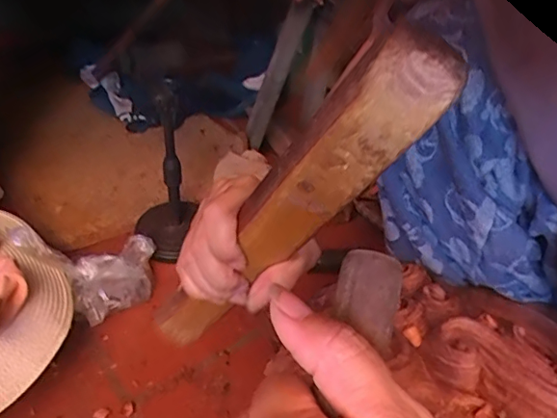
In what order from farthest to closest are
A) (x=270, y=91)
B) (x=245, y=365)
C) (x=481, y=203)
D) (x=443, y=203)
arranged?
(x=270, y=91) → (x=245, y=365) → (x=443, y=203) → (x=481, y=203)

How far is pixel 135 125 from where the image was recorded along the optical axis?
0.933m

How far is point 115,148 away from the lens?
0.868 m

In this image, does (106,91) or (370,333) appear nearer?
(370,333)

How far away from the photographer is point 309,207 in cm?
28.1

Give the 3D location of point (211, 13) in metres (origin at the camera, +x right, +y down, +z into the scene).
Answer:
(-0.149, -0.433, 1.188)

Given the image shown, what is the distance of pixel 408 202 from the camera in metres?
0.362

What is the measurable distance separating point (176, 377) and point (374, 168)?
387 millimetres

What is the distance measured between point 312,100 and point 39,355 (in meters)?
0.523

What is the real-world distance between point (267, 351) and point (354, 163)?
377 mm

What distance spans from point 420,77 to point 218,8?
1.090 metres

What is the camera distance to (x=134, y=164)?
2.751 ft

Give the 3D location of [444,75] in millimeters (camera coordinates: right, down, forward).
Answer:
(68, -54, 218)

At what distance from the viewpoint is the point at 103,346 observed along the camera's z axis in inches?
22.68

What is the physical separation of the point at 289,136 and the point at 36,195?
374 mm

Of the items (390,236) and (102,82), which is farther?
(102,82)

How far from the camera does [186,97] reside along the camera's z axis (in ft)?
3.257

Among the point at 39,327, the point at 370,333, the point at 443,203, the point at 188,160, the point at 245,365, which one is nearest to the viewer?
the point at 370,333

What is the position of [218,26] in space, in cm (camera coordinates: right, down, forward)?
(-13.8, -42.0, 123.0)

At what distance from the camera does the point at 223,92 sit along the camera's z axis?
115.8 centimetres

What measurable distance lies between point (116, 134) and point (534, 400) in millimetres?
771

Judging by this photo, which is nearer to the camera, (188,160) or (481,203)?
(481,203)

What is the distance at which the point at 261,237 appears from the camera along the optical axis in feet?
1.003
